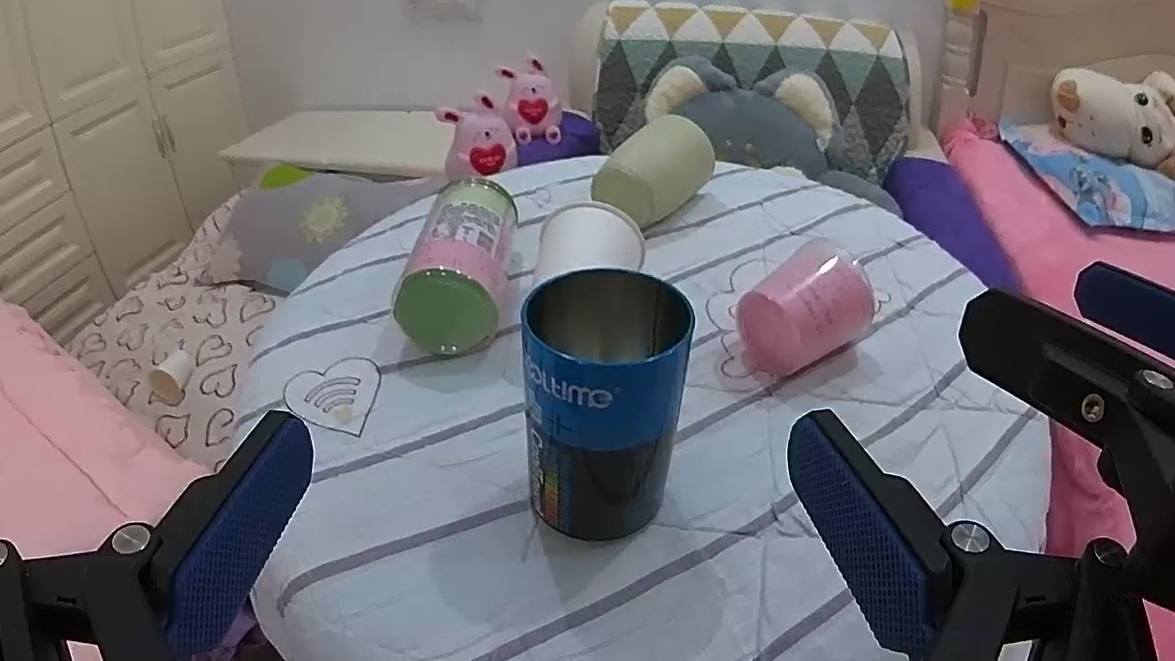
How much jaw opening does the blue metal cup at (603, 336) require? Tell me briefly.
2.3 in, roughly.
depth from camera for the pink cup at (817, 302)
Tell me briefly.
It's 11.9 in away.
